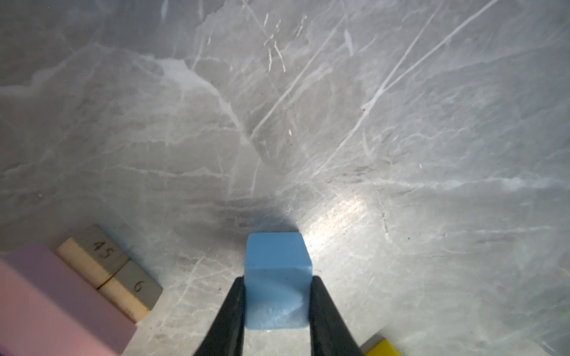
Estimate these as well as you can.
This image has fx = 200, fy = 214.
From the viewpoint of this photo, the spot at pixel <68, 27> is 3 inches away.
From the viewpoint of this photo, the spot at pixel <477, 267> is 5 inches away.
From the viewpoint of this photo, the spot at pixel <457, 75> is 4 inches away.
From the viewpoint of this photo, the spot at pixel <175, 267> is 4 inches away.
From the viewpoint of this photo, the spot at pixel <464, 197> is 5 inches away.
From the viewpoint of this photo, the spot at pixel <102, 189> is 4 inches away.
